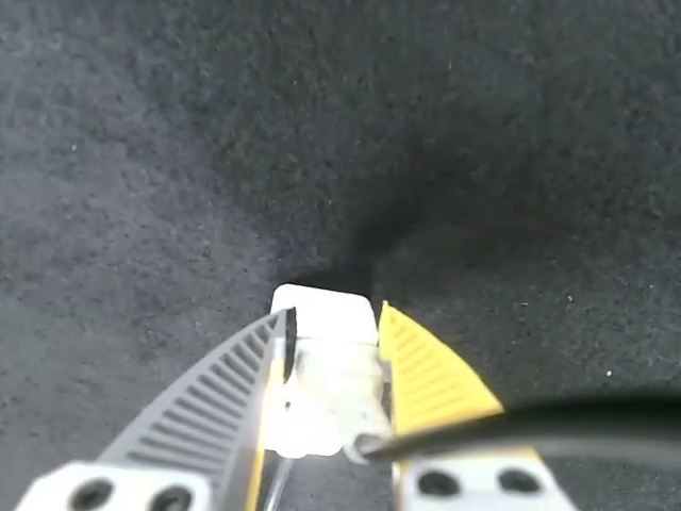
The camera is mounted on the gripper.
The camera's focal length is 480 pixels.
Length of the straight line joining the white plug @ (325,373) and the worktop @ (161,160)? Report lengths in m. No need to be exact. 0.07 m.
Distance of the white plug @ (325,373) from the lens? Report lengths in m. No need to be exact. 0.11 m.
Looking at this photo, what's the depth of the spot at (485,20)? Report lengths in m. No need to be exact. 0.11 m.
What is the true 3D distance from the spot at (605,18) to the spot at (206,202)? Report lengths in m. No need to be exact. 0.10 m.
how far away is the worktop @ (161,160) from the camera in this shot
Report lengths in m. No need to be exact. 0.12 m.
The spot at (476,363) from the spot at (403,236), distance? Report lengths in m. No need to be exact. 0.05 m.
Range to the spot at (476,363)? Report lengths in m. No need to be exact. 0.15 m.
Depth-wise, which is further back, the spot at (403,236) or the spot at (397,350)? The spot at (403,236).
